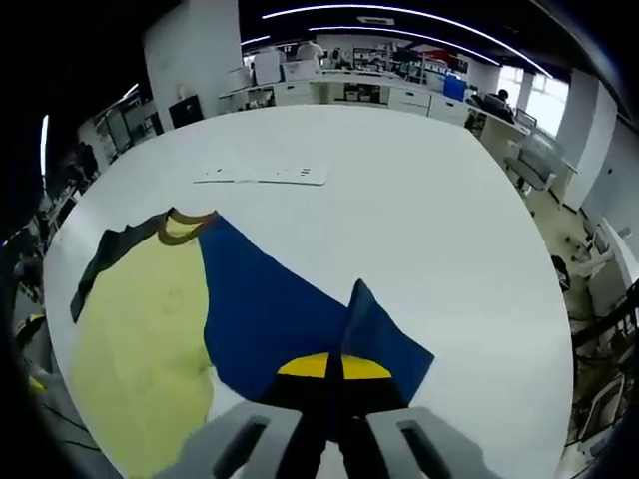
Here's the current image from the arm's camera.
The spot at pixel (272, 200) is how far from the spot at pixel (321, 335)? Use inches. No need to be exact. 9 in
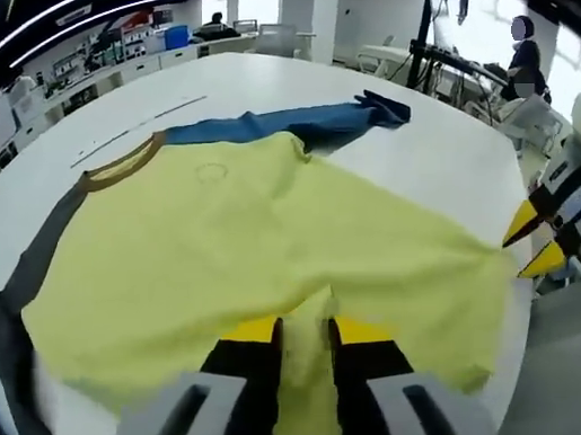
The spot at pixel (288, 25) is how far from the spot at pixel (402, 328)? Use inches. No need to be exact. 122 in
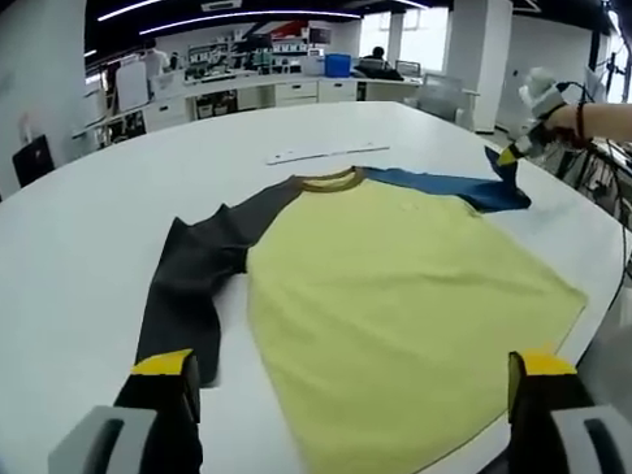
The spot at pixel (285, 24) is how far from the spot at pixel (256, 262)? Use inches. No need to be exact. 286 in
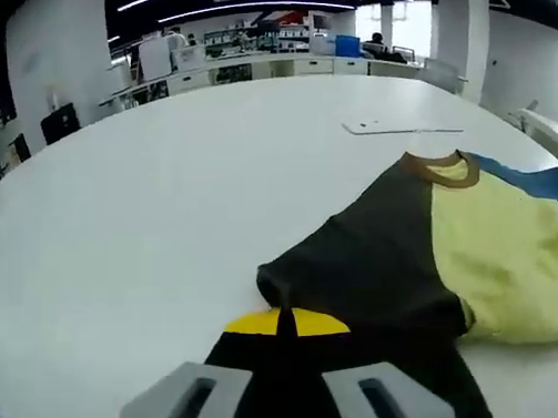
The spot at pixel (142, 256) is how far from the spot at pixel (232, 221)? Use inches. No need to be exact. 3 in
